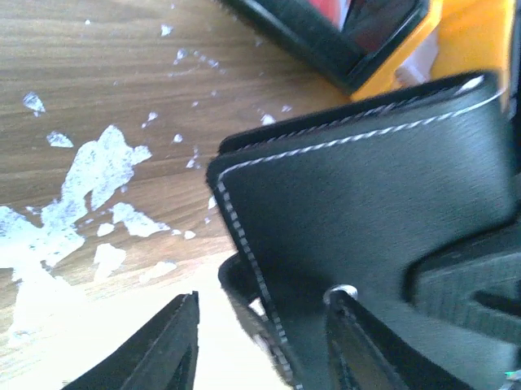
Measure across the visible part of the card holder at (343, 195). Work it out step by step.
True size ≈ 7.0 cm
Edge pixels: (253, 274), (515, 204)
Size in the image = sqrt((515 - 253)^2 + (274 - 204)^2) = 271 px
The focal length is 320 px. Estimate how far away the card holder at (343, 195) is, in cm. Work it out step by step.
Depth = focal length * true size / size in the image = 320 * 7.0 / 271 = 8.3 cm
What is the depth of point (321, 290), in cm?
8.7
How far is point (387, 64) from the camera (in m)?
0.213
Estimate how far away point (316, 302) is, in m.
0.088
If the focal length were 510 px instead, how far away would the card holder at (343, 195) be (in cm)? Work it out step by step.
Depth = focal length * true size / size in the image = 510 * 7.0 / 271 = 13.2 cm
